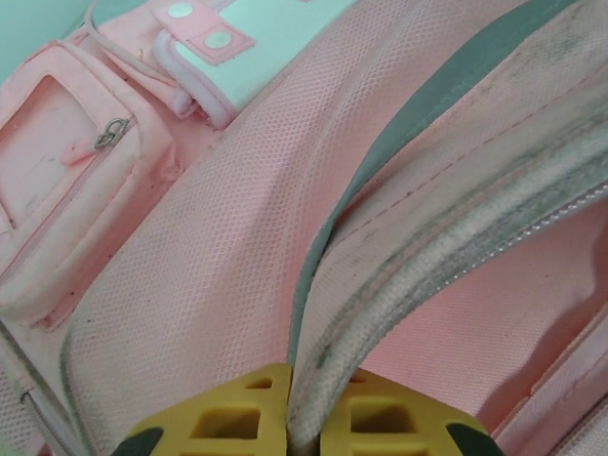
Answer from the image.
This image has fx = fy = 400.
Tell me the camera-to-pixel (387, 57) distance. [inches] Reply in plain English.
Around 5 inches.
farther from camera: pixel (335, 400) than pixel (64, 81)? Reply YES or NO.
NO.
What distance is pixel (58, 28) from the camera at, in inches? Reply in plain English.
The camera is 17 inches from pixel (58, 28).
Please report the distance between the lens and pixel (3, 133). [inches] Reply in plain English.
Close to 9 inches.
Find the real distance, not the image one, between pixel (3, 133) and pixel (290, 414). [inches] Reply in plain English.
The distance is about 10 inches.
